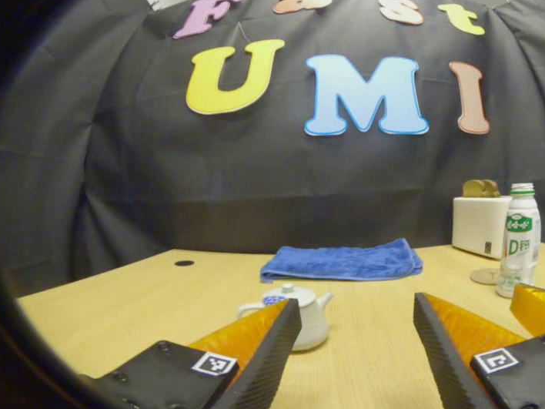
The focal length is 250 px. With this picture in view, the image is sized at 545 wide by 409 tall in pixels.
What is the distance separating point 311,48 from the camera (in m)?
0.695

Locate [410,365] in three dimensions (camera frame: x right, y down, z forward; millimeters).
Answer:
(129, 208, 184)

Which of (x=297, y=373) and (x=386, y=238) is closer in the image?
(x=297, y=373)

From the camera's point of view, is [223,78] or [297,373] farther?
[223,78]

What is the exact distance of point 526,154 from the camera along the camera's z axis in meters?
0.489

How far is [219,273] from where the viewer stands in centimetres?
59.7

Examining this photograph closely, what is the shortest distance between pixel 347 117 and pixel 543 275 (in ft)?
2.340

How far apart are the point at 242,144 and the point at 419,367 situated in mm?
750

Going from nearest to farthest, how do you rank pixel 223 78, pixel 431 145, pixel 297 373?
pixel 297 373 < pixel 431 145 < pixel 223 78

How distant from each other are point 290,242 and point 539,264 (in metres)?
0.691

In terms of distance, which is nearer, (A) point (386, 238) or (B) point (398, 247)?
(B) point (398, 247)

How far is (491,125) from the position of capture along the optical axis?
555mm

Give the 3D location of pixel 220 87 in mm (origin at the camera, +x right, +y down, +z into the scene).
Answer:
(-216, -456, 779)

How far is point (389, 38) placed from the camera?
0.625 m

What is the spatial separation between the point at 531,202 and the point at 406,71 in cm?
66.9

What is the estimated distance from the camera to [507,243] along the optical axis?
23.0 cm

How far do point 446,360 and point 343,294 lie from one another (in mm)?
391

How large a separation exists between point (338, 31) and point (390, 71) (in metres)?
0.277

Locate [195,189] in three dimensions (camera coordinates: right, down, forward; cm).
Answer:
(-25.9, -5.1, 79.4)

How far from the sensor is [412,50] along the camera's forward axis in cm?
60.7

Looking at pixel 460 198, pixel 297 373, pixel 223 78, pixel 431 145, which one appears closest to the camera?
pixel 297 373

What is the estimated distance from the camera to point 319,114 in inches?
27.09

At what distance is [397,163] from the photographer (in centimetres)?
64.3
